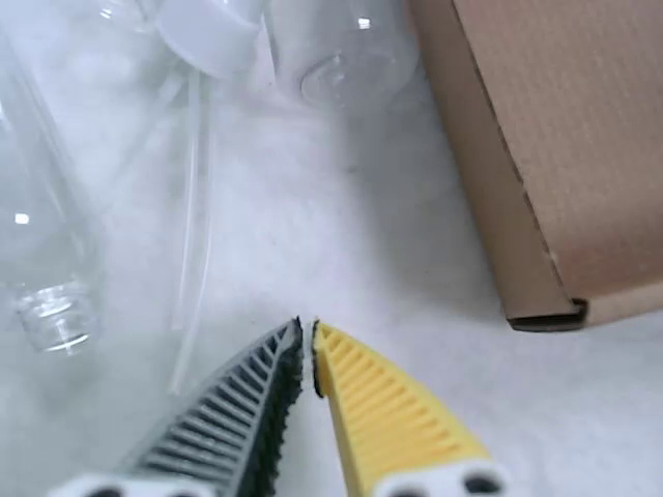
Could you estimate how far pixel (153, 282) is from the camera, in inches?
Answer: It's roughly 6 inches from the lens.
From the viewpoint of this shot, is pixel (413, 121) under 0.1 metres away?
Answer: nope
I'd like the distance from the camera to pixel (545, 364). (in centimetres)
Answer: 15 centimetres or so.
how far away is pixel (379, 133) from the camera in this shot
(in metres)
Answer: Pixel (379, 133) sits about 0.16 metres away.
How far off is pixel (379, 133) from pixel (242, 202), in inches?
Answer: My estimate is 2 inches.
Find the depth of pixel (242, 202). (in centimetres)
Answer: Its depth is about 16 centimetres.
